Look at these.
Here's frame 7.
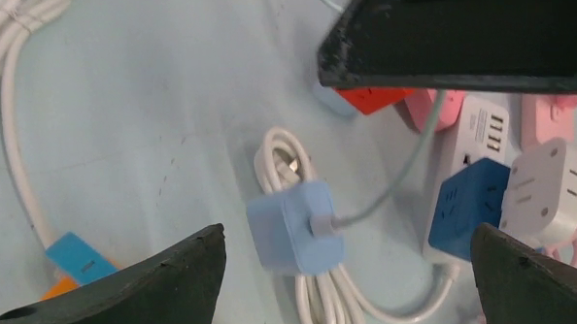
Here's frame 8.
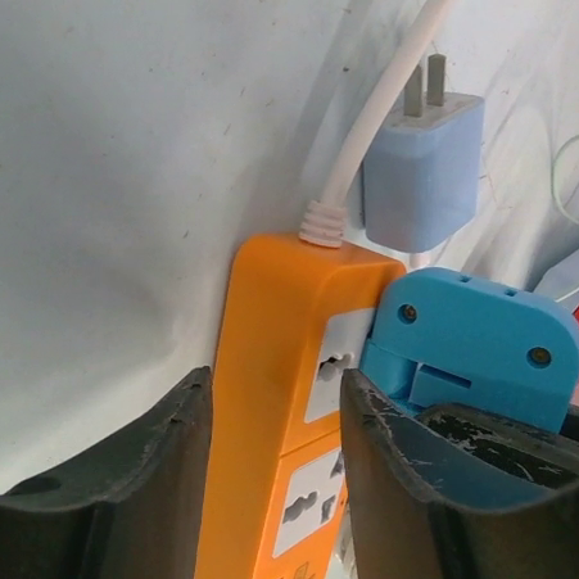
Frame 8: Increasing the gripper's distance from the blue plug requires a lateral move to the left.
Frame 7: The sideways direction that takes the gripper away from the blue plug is left.
